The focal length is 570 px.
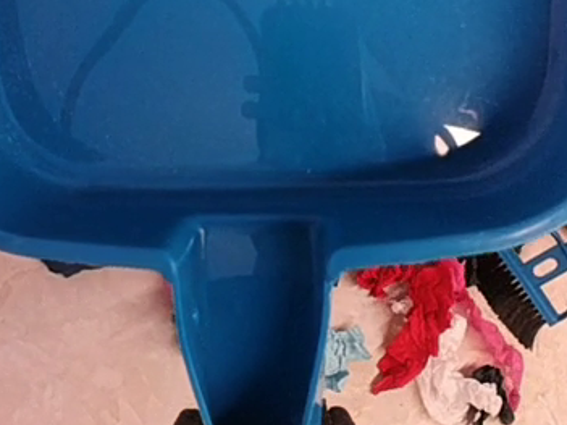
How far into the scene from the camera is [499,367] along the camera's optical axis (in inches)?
16.44

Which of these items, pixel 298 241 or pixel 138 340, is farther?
pixel 138 340

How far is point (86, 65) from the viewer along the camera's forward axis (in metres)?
0.089

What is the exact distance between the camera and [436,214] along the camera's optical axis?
75 millimetres

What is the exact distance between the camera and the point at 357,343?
1.258ft

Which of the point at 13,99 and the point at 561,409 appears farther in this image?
the point at 561,409

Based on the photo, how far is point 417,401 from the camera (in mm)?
387

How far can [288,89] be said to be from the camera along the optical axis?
8.9cm

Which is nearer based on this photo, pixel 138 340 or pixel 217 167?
pixel 217 167

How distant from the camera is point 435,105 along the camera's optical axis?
0.089 meters

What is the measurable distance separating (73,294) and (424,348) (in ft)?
0.772

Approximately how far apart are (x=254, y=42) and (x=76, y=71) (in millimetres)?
30

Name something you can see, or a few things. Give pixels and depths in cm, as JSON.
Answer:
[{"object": "pan", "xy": [272, 4], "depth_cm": 8.7}]

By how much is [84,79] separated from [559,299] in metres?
0.491

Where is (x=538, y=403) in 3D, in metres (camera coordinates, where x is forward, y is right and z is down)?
(0.422, 0.209, 0.160)

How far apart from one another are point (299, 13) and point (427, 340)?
1.094ft

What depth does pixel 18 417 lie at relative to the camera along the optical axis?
293mm

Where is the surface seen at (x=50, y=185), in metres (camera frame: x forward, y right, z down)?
(0.089, -0.038, -0.004)
